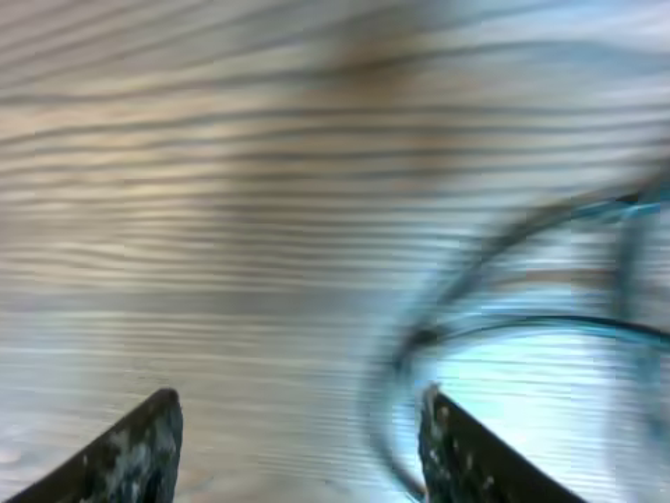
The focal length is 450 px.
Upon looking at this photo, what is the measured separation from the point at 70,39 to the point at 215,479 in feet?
0.59

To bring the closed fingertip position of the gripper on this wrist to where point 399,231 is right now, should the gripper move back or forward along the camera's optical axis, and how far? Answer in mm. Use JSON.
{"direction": "forward", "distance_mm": 41}

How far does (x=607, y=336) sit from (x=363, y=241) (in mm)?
78

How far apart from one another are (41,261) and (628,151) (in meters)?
0.19

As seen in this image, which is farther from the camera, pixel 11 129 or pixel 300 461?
pixel 300 461

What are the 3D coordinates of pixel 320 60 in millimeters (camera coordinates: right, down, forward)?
(-4, -50, 119)

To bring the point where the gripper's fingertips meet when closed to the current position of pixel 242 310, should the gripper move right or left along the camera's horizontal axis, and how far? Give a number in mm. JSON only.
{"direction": "left", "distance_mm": 25}

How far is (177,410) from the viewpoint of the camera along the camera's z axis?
0.09m

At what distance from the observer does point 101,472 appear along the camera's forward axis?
0.06m

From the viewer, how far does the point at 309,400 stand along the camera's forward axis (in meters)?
0.17

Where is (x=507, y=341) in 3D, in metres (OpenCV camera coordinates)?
(0.054, 0.028, 0.146)

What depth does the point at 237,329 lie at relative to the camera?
16.0 cm

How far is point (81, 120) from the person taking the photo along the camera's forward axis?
0.446 feet

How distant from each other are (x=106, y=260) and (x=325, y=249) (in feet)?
0.26

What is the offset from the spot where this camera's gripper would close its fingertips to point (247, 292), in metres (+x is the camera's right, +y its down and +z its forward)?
(-0.022, -0.020, 0.058)

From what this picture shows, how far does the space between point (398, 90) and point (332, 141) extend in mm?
22

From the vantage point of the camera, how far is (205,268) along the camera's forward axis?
0.15m

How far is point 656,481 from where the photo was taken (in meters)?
0.16

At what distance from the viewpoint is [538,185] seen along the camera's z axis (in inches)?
4.93

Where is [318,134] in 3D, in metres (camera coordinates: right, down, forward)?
(-0.005, -0.033, 0.128)

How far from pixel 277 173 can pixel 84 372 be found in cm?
12.4

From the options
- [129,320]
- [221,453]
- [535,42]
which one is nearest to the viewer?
[535,42]

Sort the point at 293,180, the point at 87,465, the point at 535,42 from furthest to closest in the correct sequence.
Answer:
the point at 293,180 → the point at 535,42 → the point at 87,465

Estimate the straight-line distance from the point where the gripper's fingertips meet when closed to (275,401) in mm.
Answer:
82

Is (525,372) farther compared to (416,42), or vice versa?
(525,372)

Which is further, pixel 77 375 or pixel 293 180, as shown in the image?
pixel 77 375

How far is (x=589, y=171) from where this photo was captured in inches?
4.80
